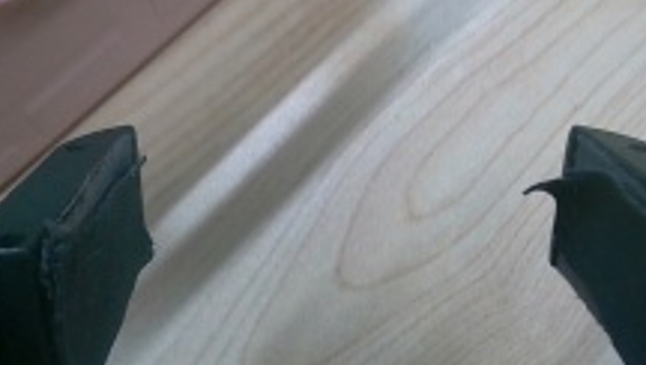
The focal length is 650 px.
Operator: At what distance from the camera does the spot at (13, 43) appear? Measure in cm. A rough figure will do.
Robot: ~12cm
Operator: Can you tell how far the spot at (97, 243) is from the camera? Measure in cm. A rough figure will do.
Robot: ~8cm
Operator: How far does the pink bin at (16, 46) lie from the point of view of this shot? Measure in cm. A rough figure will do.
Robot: ~12cm
